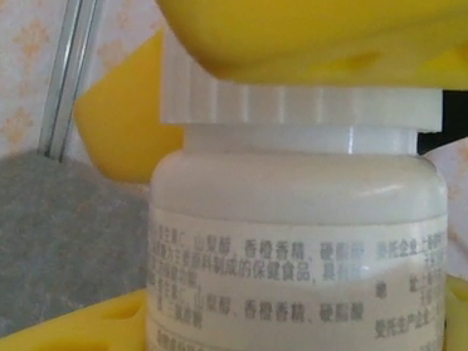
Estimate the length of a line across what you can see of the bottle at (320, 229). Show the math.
Real span ≈ 4.0 cm
Opposite edges: (150, 226), (445, 232)
Span in the image = √((445 - 150)² + (232 - 226)²) = 295 px
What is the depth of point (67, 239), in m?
0.533
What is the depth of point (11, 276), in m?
0.455
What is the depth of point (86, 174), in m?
0.716
